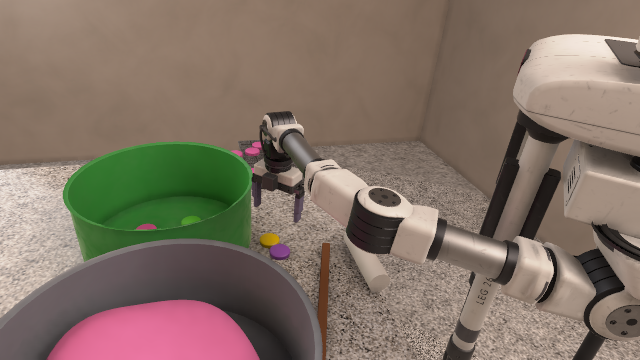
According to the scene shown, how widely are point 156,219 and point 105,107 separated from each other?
2.068 metres

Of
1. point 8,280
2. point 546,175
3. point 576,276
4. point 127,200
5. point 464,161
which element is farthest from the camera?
point 464,161

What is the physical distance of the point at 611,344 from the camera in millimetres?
1950

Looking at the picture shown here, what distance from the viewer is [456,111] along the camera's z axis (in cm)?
340.4

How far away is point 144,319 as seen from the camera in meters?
0.803

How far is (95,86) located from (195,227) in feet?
8.034

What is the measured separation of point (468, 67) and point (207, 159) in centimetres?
255.1

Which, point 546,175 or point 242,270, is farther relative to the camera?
point 242,270

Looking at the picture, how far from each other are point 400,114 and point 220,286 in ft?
10.185

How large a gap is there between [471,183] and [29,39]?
11.117ft

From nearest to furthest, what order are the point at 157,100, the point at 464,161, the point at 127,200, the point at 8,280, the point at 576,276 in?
the point at 576,276 → the point at 8,280 → the point at 127,200 → the point at 157,100 → the point at 464,161

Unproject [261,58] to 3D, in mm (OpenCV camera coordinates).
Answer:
(-463, -962, 3153)

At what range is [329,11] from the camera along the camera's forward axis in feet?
10.258

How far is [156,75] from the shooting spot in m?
2.989

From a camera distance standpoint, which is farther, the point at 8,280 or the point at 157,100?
the point at 157,100

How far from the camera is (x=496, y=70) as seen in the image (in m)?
2.921

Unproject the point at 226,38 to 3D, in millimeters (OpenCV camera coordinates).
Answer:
(-705, -1067, 3004)

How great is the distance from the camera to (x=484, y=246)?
0.592 metres

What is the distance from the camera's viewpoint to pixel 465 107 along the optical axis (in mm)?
3287

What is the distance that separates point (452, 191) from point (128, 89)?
2.604 m

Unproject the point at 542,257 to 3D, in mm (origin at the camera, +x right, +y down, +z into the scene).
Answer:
(317, 110, 568)

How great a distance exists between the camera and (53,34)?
267.5cm

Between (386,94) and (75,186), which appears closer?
(75,186)
